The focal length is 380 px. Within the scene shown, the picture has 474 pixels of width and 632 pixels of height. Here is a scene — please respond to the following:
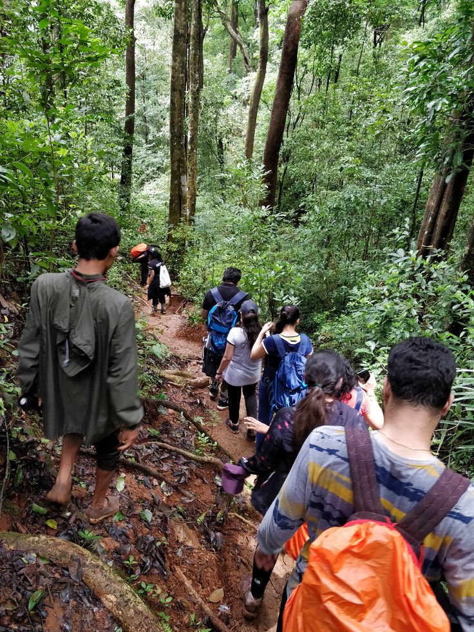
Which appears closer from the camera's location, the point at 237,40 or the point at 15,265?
the point at 15,265

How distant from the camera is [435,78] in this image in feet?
17.7

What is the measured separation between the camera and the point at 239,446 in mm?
5398

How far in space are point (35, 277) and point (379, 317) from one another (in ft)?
16.5

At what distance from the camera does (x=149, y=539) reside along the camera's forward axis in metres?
2.92

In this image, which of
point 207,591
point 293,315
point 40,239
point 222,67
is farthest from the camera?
point 222,67

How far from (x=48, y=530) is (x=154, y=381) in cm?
306

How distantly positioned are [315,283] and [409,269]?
4757 millimetres

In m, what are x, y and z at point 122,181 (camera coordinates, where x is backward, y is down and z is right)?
(-17.27, -6.02, -5.13)

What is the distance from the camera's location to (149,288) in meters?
9.73

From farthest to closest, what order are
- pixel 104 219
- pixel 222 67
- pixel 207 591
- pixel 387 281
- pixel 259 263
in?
pixel 222 67 > pixel 259 263 > pixel 387 281 > pixel 207 591 > pixel 104 219

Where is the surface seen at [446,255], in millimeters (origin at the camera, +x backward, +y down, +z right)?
(-7598, -1197, 4144)

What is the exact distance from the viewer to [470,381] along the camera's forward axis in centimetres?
406

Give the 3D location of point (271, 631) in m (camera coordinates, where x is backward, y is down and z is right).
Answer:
(-2.80, 2.29, 0.25)

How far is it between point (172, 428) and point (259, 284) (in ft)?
13.9

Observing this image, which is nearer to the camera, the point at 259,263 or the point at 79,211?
the point at 79,211

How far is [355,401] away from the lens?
2.75 m

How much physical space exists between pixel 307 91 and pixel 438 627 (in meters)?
19.9

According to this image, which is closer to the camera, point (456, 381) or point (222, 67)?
point (456, 381)

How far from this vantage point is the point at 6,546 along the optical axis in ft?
6.85

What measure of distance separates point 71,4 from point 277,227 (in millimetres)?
6926

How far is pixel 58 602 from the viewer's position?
199 cm

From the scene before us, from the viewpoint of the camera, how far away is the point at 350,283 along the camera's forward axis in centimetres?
1019
